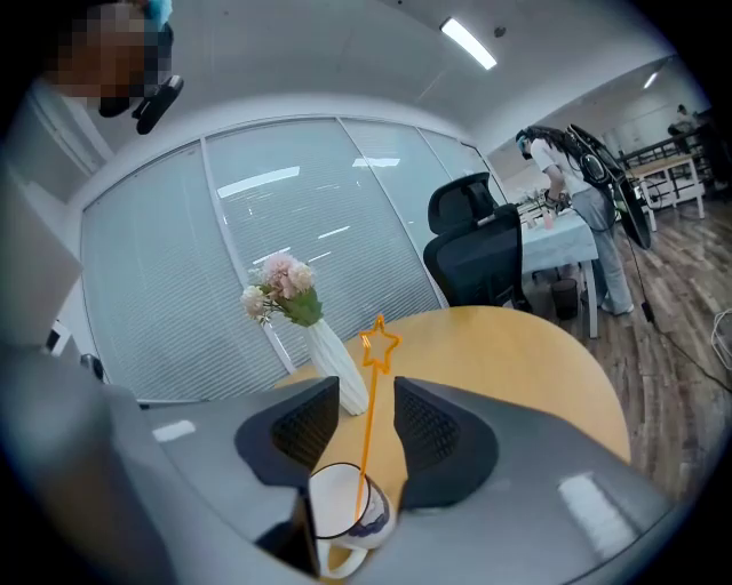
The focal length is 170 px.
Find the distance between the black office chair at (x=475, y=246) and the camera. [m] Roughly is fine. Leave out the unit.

0.57

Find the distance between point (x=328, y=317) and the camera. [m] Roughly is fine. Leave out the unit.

0.91

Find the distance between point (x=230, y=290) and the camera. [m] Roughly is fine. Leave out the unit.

0.72

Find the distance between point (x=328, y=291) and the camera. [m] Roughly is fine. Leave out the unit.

0.93

